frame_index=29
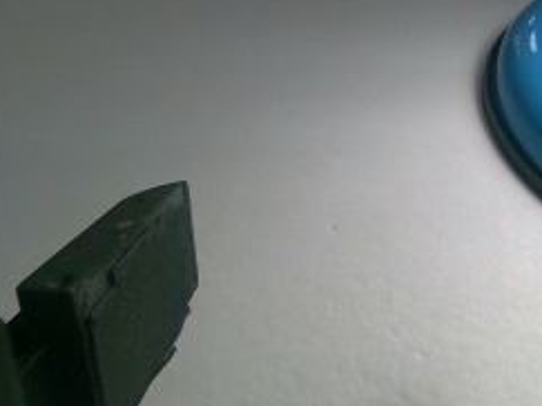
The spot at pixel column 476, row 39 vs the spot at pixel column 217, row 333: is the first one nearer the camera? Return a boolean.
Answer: false
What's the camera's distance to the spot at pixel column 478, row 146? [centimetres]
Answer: 17
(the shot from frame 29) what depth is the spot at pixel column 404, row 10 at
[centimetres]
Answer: 22
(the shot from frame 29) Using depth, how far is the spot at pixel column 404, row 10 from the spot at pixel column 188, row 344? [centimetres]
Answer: 18
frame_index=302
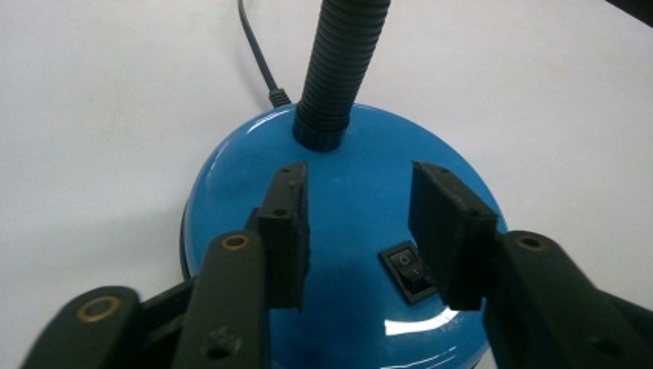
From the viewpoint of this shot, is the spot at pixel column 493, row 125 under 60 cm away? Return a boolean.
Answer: true
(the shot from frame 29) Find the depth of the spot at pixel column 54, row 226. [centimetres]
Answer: 16
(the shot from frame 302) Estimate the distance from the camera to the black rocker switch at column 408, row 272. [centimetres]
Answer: 12
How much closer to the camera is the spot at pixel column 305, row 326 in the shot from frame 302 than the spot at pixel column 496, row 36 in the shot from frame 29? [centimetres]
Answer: 10
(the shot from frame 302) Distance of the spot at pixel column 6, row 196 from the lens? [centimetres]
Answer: 14
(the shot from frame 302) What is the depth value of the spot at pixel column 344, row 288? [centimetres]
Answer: 11
